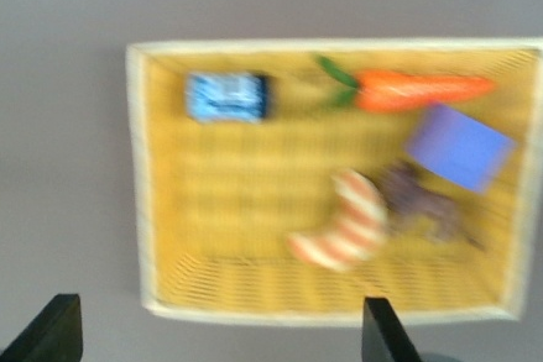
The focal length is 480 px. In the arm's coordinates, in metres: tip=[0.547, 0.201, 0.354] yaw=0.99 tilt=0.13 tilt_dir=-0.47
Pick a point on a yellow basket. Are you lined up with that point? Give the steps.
Yellow basket: pixel (142, 182)
Spot straight below the gripper: (239, 119)
Error right in the image ≈ -0.094 m
Error up in the image ≈ -0.059 m
Image right, in the arm's axes = (cos(yaw), sin(yaw)) = (cos(0.99), sin(0.99)) = (0.549, 0.836)
Image up, in the arm's axes = (-sin(yaw), cos(yaw)) = (-0.836, 0.549)
Move = error right × image right + error up × image up = -0.094 × (0.549, 0.836) + (-0.059) × (-0.836, 0.549) = (-0.002, -0.111) m
New position = tip + move = (0.547, 0.201) + (-0.002, -0.111) = (0.545, 0.090) m
Distance to move = √((-0.002)² + (-0.111)²) = 0.111 m
Lined up (within 0.02 m)? 0.111 ≥ 0.02, so no
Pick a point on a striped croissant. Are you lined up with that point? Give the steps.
Striped croissant: pixel (345, 226)
Spot straight below the gripper: (239, 119)
Error right in the image ≈ 0.109 m
Error up in the image ≈ -0.122 m
Image right, in the arm's axes = (cos(yaw), sin(yaw)) = (cos(0.99), sin(0.99)) = (0.549, 0.836)
Image up, in the arm's axes = (-sin(yaw), cos(yaw)) = (-0.836, 0.549)
Move = error right × image right + error up × image up = 0.109 × (0.549, 0.836) + (-0.122) × (-0.836, 0.549) = (0.162, 0.024) m
New position = tip + move = (0.547, 0.201) + (0.162, 0.024) = (0.709, 0.225) m
Distance to move = √(0.162² + 0.024²) = 0.164 m
Lined up (within 0.02 m)? 0.164 ≥ 0.02, so no
